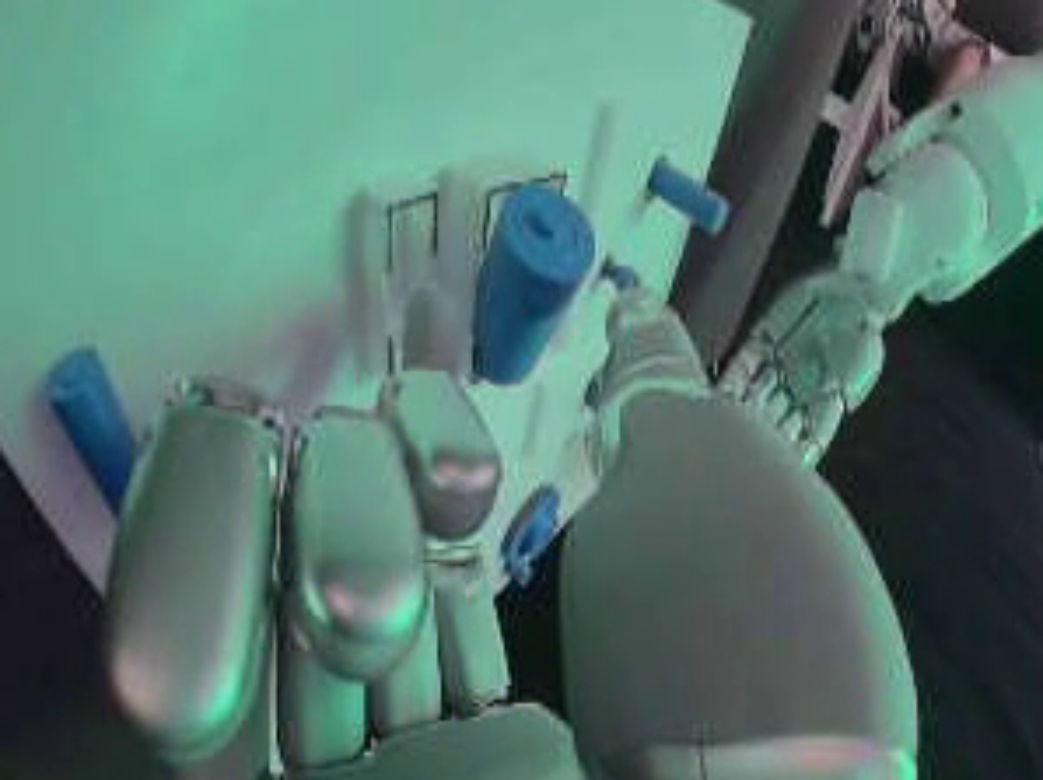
[request] If the blue bar and the cylinder at (x=540, y=246) were both pushed rightward across the camera's view, which of the cylinder at (x=540, y=246) or the blue bar would be in the lead?
[reply] The cylinder
[request] In the camera image, is it false that the cylinder at (x=540, y=246) isn't on the blue bar's right?
[reply] Yes
[request] Suppose one were moved onto the camera's line of sight to the other, both keeping their distances. Which of the blue bar or the cylinder at (x=540, y=246) would be blocked?
[reply] The cylinder
[request] Reading the photo as a north-up map, which of the blue bar or the cylinder at (x=540, y=246) would you reach first when walking in from its northern edge?
[reply] The cylinder
[request] A gripper starting at the camera moves straight at a fixed speed. Which of the cylinder at (x=540, y=246) or the blue bar takes less time to reach?
[reply] The blue bar
[request] Scanning the photo from top to bottom, do you reach the blue bar before the cylinder at (x=540, y=246)?
[reply] No
